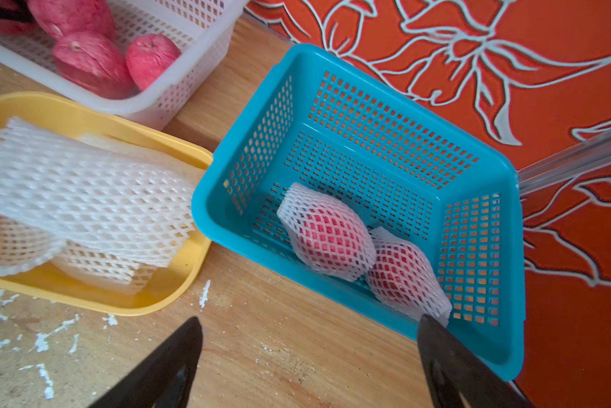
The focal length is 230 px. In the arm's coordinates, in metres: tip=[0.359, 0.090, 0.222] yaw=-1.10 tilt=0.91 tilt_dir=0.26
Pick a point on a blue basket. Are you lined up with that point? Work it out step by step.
Blue basket: at (380, 112)
Spot straight below the gripper: (267, 313)
Error right in the picture ~ 0.130 m
Error up in the picture ~ 0.245 m
Picture right, in the arm's axes = (cos(yaw), sin(yaw)) = (cos(-1.10), sin(-1.10)) = (0.454, -0.891)
Picture up, in the arm's axes = (-sin(yaw), cos(yaw)) = (0.891, 0.454)
Move = error right * picture right + error up * picture up = 0.130 * (0.454, -0.891) + 0.245 * (0.891, 0.454) = (0.277, -0.005) m
Target = tip + move = (0.359, 0.090) + (0.277, -0.005) = (0.636, 0.085) m
Distance to move = sqrt(0.277**2 + (-0.005)**2) = 0.277 m
Lined up (within 0.02 m)? 0.277 >= 0.02, so no
